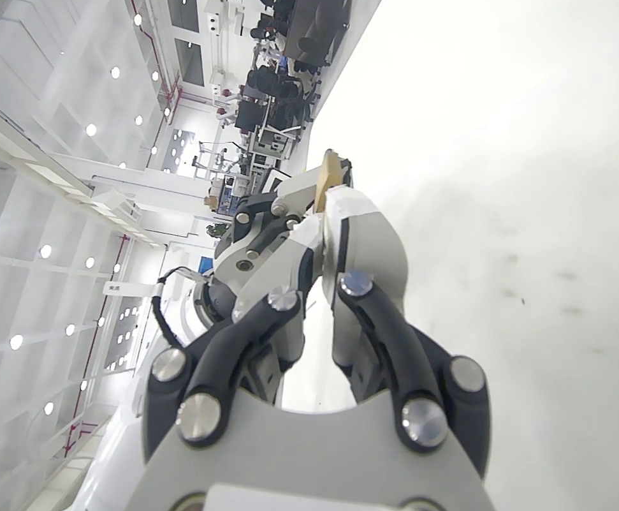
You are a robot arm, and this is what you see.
Prompt: Can you tell if the point at column 159, row 432 is more than 4 inches away from the camera? Return a boolean.
Response: False

Prompt: please estimate depth for the point at column 34, row 289
Round it. Spell it out.
Response: One hundred fifty-nine inches.

Prompt: the depth at the point at column 426, row 131? Round it. Spell it out.
Response: Nine inches.

Prompt: Which is closer to the camera if you compare the point at column 349, row 455 and the point at column 554, row 219?
Response: The point at column 349, row 455.

